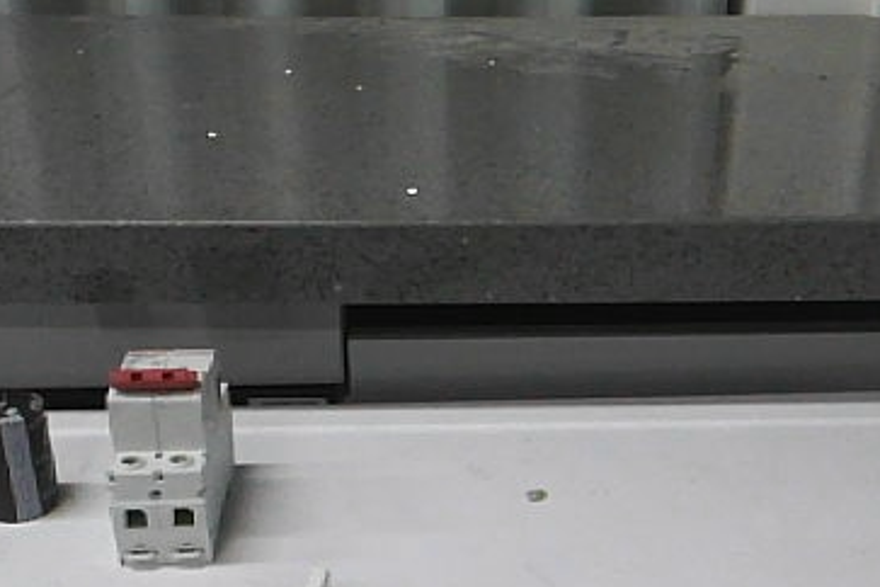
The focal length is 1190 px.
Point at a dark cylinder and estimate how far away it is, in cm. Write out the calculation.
Pixel: (6, 423)
Endpoints: (1, 394), (27, 520)
Span in pixels = √((27 - 1)² + (520 - 394)²) = 129 px
Real span ≈ 5.1 cm
Depth = focal length · real span / span in pixels = 1190 · 5.1 / 129 = 47.0 cm
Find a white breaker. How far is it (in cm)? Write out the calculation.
Pixel: (168, 399)
Endpoints: (169, 350), (169, 563)
Span in pixels = 563 - 350 = 213 px
Real span ≈ 8.1 cm
Depth = focal length · real span / span in pixels = 1190 · 8.1 / 213 = 45.3 cm
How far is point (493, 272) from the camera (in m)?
0.534
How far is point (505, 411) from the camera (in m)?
0.571
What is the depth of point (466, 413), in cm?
56.8
